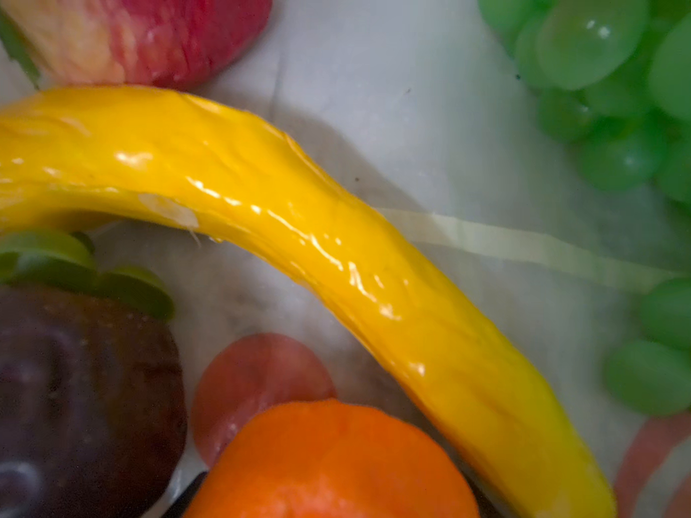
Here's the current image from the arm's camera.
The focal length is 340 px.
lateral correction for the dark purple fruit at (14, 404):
left
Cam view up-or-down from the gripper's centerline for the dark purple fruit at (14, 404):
up
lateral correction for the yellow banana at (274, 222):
left
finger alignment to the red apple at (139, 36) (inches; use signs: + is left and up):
+1.8, +4.1
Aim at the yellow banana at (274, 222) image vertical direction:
up
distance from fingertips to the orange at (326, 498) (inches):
1.6
